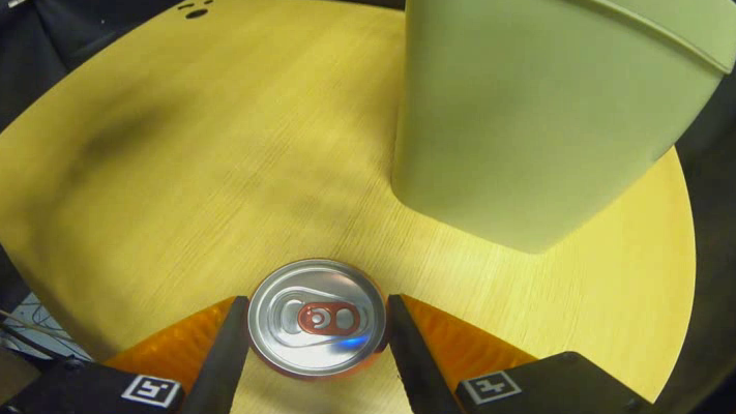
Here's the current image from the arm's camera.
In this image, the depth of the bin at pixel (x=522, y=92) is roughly 15 cm.
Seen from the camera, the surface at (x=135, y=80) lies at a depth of 39 cm.
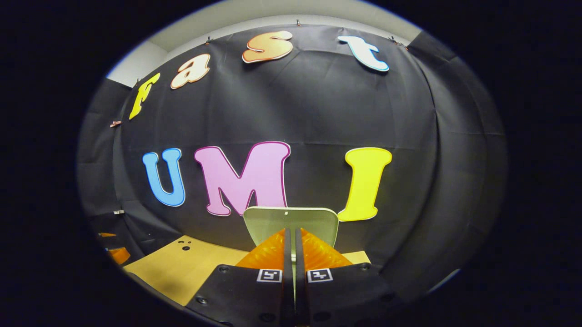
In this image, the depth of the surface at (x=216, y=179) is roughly 45 cm.
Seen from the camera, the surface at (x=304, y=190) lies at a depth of 43 cm.
